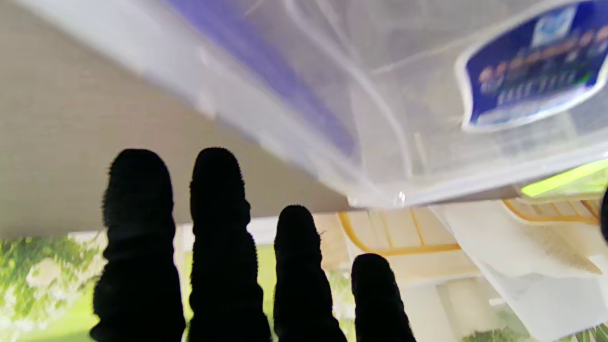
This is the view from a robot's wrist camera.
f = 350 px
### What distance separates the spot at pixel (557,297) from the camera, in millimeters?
495 millimeters.

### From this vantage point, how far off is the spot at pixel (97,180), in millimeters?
270 millimeters.

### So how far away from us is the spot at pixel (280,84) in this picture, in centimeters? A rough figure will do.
19 centimeters.

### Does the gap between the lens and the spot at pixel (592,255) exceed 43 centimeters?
Yes.

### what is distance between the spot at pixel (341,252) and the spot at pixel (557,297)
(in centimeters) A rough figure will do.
31 centimeters.

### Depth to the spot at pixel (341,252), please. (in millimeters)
473 millimeters.

